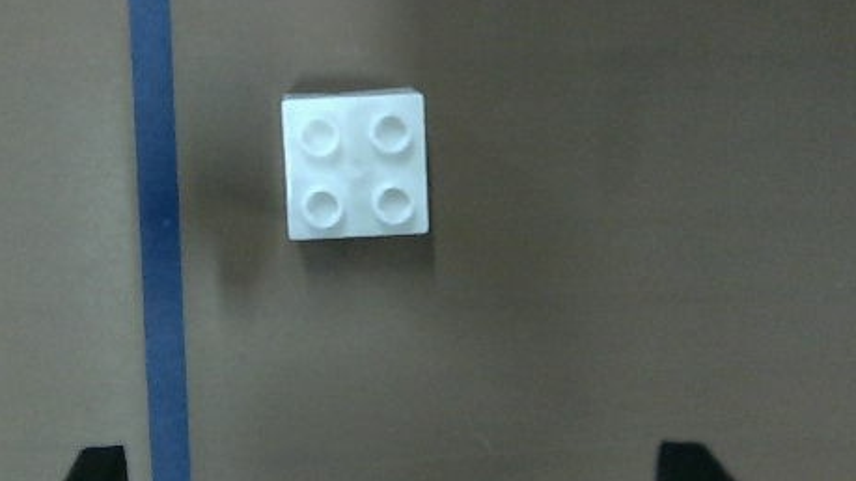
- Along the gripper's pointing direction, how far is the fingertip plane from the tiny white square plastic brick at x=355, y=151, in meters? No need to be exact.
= 0.03
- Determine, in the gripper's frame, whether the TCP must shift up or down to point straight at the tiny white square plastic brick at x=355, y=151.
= up
